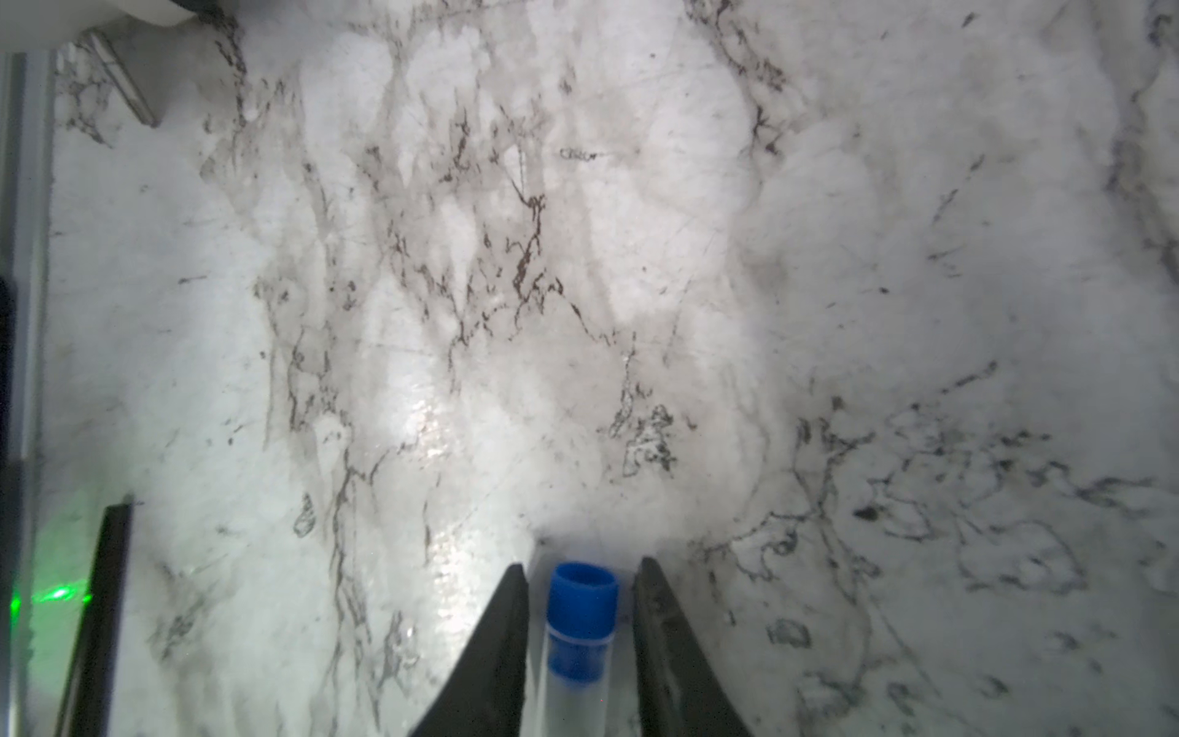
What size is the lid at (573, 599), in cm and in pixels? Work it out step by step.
Actual span: about 1.4 cm
Opposite edges: (549, 597), (616, 604)
Span in pixels = sqrt((616 - 549)^2 + (604 - 597)^2) = 67 px
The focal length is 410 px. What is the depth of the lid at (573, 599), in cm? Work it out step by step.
Depth = focal length * actual span / span in pixels = 410 * 1.4 / 67 = 8.6 cm
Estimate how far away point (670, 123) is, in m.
0.118
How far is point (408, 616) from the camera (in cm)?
10.4
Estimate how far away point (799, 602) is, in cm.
9.4
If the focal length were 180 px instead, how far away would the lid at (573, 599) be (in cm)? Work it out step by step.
Depth = focal length * actual span / span in pixels = 180 * 1.4 / 67 = 3.8 cm
